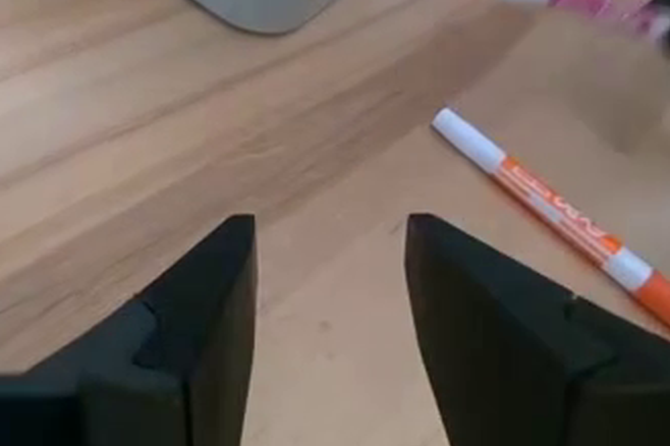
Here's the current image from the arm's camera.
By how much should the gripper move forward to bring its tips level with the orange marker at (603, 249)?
approx. 10.3 cm
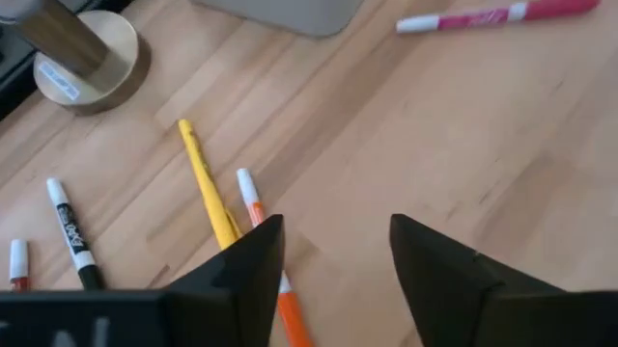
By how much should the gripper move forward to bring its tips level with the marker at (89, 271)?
approx. 8.3 cm
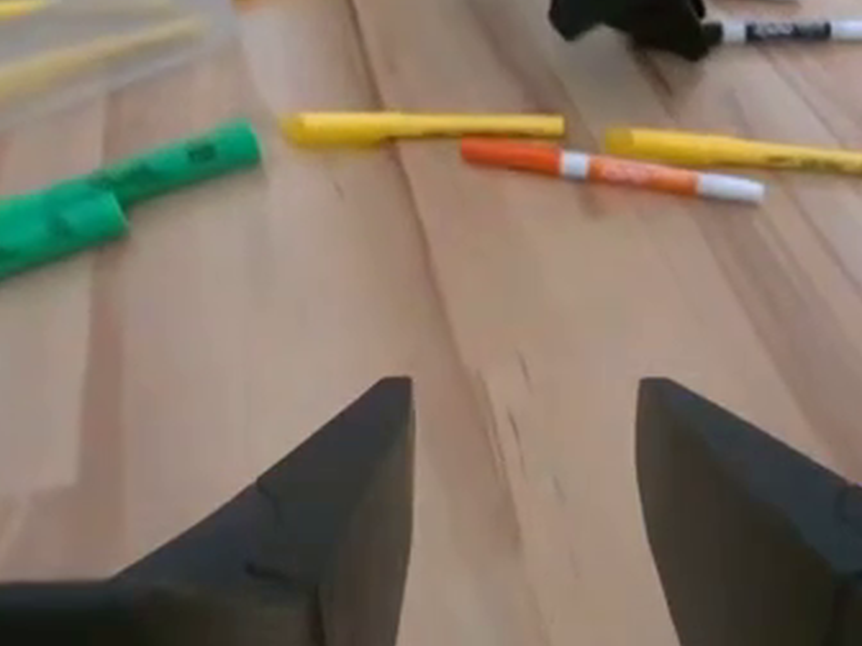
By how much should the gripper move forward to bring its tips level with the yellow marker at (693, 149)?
approx. 28.1 cm
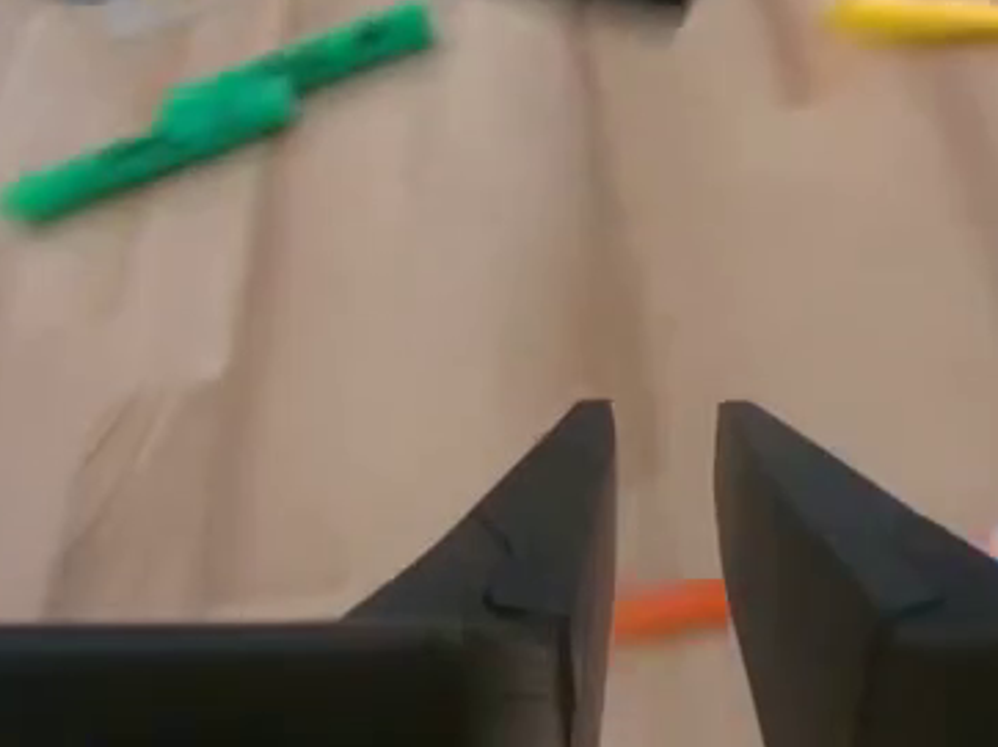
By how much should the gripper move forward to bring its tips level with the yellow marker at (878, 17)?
approx. 26.2 cm
